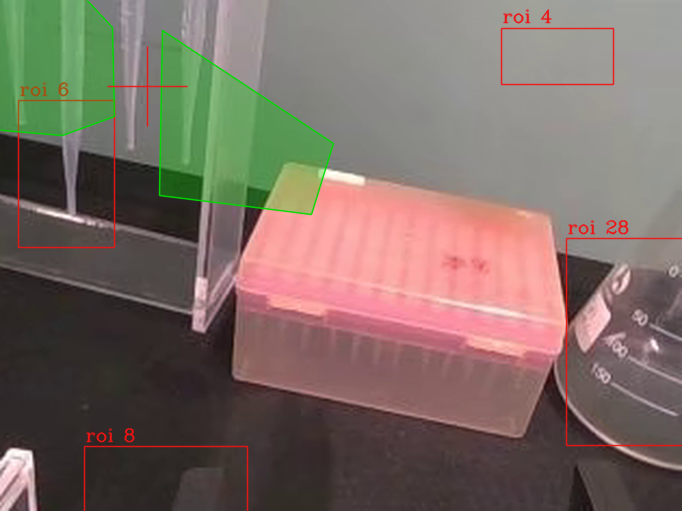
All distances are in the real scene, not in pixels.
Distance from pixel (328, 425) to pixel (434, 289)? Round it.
0.06 meters

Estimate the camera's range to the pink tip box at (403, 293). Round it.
0.30 meters

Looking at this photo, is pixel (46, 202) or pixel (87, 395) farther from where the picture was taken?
Pixel (46, 202)

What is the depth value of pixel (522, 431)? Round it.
0.32 meters

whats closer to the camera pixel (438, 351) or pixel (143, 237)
Pixel (438, 351)

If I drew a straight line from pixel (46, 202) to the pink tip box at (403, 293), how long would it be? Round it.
0.20 meters

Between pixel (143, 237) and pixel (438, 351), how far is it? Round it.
0.15 meters

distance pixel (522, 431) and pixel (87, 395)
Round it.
0.16 meters

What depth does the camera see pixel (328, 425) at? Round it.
0.31 meters

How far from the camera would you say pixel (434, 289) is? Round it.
0.30 meters

